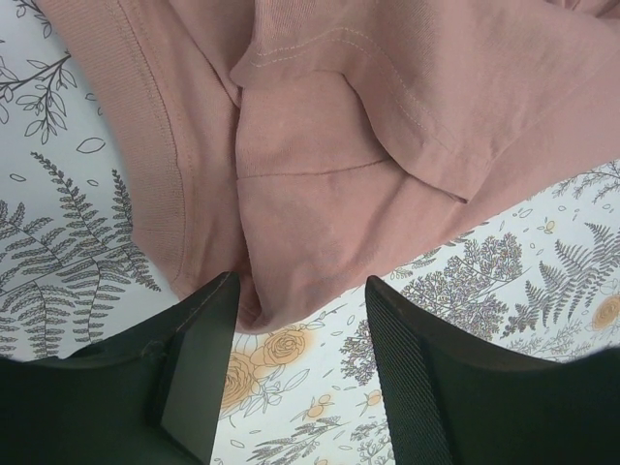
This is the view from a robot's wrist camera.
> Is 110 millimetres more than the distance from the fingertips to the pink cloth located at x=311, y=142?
Yes.
